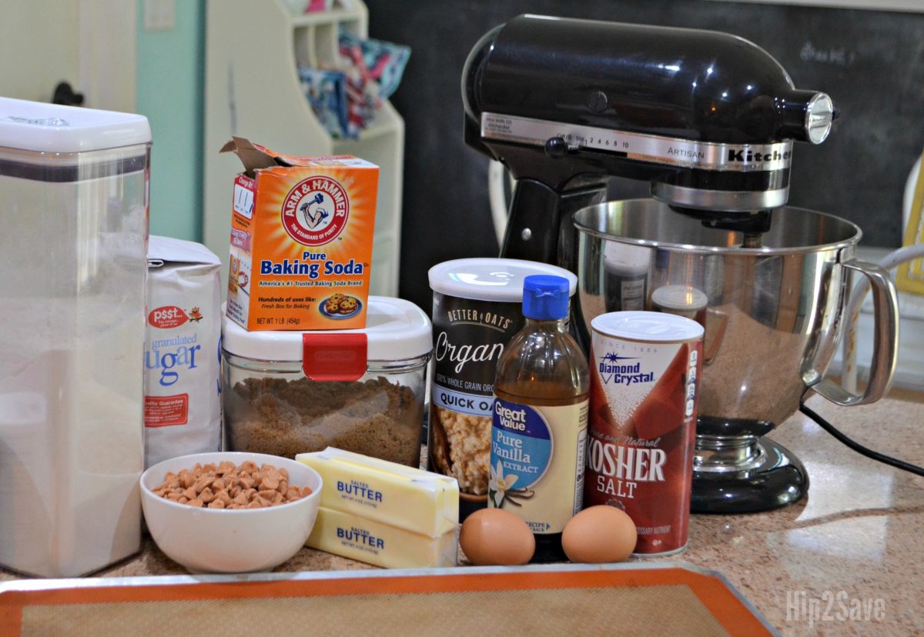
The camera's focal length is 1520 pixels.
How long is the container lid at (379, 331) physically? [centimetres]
14.1
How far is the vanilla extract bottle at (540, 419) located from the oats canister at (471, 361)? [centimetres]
7.8
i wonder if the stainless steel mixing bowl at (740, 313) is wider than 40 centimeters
No
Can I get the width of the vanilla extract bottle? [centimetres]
5.8
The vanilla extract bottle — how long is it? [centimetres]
18.2
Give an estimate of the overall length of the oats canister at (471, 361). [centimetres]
17.7
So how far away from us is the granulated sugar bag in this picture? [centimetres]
99.2
